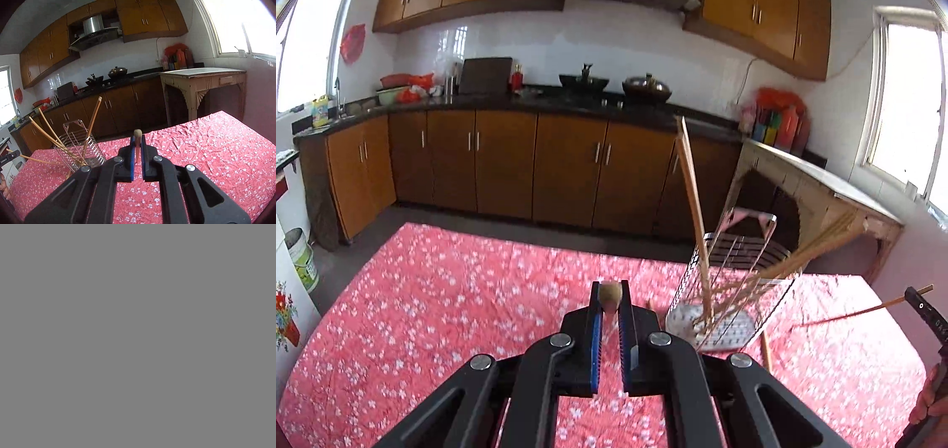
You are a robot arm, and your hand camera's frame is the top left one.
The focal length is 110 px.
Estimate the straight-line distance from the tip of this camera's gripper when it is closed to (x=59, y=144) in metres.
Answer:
0.24

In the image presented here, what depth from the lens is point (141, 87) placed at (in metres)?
1.40

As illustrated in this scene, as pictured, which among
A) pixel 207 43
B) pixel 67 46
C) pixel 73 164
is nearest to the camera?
pixel 73 164

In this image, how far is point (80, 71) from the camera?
1736 mm

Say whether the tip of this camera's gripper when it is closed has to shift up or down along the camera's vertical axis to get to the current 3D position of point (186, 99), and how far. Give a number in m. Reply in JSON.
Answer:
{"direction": "up", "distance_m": 0.135}

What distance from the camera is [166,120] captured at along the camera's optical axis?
1621 millimetres

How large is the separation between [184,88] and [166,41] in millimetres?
1552

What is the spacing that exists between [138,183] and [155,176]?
22.1 cm

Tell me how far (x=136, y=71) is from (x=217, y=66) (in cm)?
137.7

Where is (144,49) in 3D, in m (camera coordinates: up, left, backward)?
(1.158, -0.120, -1.708)

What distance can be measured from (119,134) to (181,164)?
1462mm

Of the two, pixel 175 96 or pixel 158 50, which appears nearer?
pixel 175 96

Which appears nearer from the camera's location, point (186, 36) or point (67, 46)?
point (67, 46)

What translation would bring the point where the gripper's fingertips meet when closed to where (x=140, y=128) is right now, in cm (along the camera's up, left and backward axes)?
(-22.2, -4.9, -151.1)

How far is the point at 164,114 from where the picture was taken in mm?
1586

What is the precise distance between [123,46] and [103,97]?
3.436ft

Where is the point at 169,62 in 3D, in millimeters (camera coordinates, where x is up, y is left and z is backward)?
(904, -582, -1708)

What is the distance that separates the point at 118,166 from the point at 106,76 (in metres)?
1.98

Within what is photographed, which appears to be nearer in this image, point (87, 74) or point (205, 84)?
point (205, 84)

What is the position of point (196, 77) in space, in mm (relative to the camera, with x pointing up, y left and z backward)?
(227, -389, -595)

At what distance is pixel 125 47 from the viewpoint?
167.1cm

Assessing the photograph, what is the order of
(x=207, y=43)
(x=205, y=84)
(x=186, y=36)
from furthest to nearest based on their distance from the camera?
(x=186, y=36)
(x=207, y=43)
(x=205, y=84)

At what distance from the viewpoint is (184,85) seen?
689mm

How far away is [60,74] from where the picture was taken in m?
1.69

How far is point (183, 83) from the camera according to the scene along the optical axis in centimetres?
70.1

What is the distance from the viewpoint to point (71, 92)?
178.6 centimetres

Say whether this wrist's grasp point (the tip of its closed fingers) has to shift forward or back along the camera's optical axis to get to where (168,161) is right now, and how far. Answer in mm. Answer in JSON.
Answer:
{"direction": "back", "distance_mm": 56}
